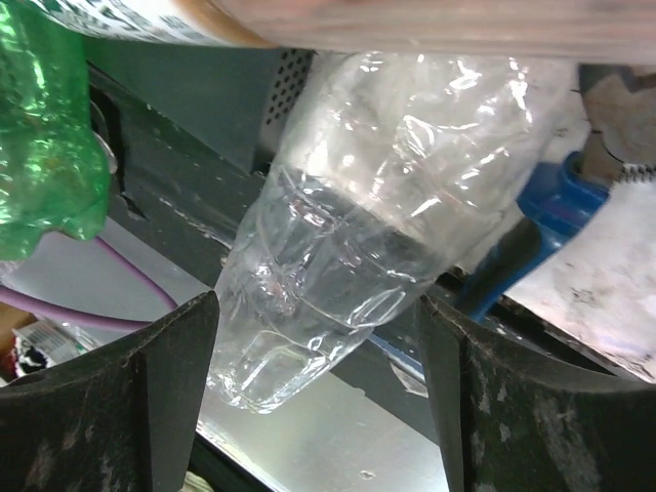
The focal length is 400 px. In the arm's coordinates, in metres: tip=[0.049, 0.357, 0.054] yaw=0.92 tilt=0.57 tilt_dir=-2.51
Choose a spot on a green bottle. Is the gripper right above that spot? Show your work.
Green bottle: pixel (53, 161)
Spot straight below the gripper: (316, 300)
Gap right in the picture ≈ -0.099 m
Gap up in the picture ≈ 0.042 m
Picture right, in the arm's axes = (cos(yaw), sin(yaw)) = (cos(0.92), sin(0.92)) = (0.606, 0.796)
Picture up, in the arm's axes = (-sin(yaw), cos(yaw)) = (-0.796, 0.606)
Move = gap right · picture right + gap up · picture up = -0.099 · (0.606, 0.796) + 0.042 · (-0.796, 0.606) = (-0.093, -0.053) m
New position = tip + move = (0.049, 0.357) + (-0.093, -0.053) = (-0.044, 0.304) m
Distance to move = √((-0.093)² + (-0.053)²) = 0.107 m
Lined up (within 0.02 m)? 0.107 ≥ 0.02, so no
